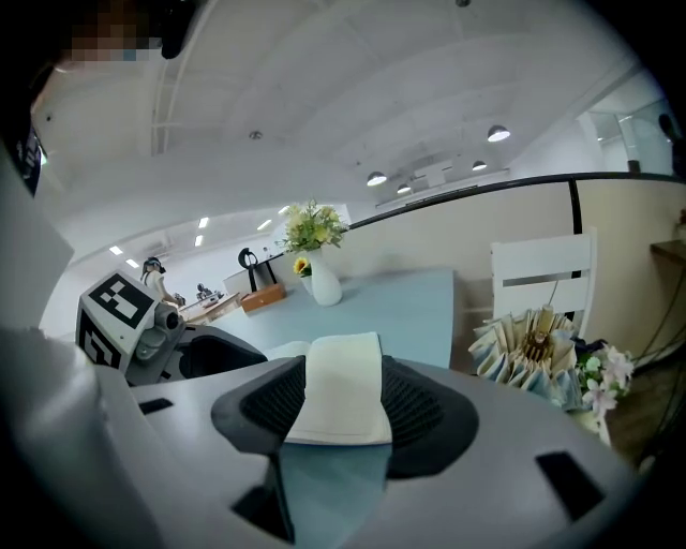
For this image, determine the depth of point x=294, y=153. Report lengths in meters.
2.979 meters.
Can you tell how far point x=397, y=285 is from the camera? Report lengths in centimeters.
54.1 centimeters.
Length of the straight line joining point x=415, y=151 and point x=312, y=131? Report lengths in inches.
109.9 inches.
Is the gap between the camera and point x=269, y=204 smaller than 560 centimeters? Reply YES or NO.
YES.
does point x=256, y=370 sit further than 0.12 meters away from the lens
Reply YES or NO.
NO.
